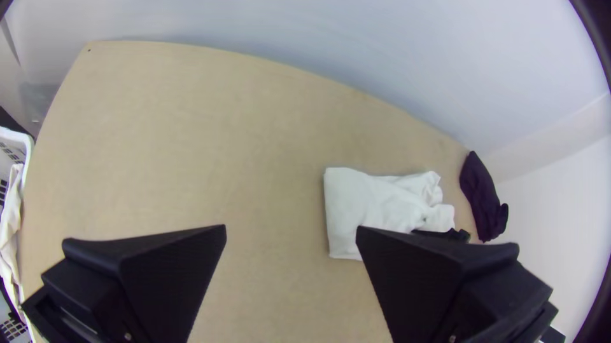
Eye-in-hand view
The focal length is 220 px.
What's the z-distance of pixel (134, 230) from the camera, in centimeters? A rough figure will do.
I'd say 22 cm.
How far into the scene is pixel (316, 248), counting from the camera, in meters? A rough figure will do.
I'd estimate 0.30 m.
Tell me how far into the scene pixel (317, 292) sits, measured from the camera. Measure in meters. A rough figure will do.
Pixel (317, 292) sits about 0.28 m away.
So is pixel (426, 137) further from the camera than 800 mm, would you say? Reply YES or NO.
NO.
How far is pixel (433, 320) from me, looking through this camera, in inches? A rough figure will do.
Roughly 2 in.
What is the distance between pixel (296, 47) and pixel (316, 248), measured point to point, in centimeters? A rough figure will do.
Close to 34 cm.
